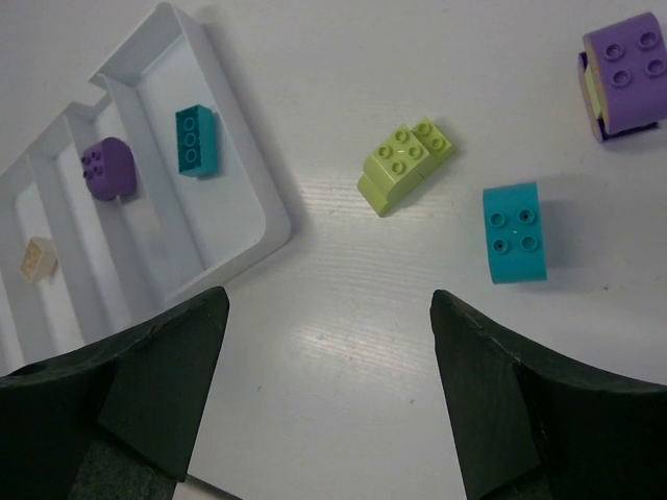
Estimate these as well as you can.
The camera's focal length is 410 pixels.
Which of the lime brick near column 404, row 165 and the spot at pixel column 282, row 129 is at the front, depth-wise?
the lime brick near column 404, row 165
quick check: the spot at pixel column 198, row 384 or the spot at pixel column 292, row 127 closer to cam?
the spot at pixel column 198, row 384
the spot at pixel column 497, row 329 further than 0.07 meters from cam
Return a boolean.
true
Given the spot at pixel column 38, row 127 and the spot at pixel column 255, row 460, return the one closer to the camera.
the spot at pixel column 255, row 460
